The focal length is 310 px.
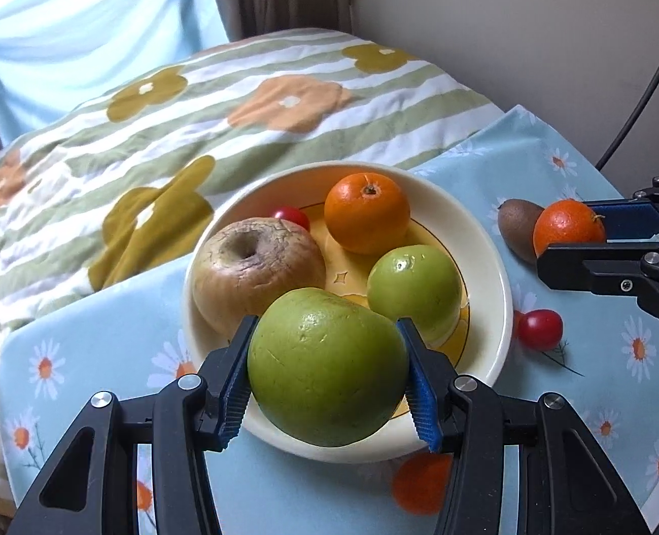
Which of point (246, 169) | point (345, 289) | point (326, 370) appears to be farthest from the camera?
point (246, 169)

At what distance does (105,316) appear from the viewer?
0.644 ft

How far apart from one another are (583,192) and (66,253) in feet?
2.699

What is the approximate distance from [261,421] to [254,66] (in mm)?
903

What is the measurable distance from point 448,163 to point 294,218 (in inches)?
7.06

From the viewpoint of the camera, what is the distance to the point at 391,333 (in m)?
0.089

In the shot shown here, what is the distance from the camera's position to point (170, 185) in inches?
19.31

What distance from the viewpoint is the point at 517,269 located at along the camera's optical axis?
0.721 feet

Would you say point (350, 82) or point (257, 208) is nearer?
point (257, 208)

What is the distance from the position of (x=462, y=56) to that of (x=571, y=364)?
3.220 ft

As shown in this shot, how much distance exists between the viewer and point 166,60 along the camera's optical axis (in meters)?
0.975

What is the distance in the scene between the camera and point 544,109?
0.634 m

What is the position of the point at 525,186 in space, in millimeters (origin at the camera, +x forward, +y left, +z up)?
(268, -202, 79)

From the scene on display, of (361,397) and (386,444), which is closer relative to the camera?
(361,397)

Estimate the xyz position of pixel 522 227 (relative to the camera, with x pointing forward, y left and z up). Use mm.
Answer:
(207, -149, 28)

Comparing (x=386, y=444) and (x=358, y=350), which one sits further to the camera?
(x=386, y=444)

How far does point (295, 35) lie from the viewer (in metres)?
0.905

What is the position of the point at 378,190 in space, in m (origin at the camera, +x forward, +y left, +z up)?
(0.191, -0.031, 0.048)

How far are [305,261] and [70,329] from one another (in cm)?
21.3

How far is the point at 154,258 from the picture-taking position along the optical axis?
1.398ft

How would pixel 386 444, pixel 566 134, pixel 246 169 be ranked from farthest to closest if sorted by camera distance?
pixel 566 134 > pixel 246 169 > pixel 386 444

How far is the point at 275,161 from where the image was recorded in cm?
53.5

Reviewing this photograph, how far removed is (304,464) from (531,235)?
0.730 ft
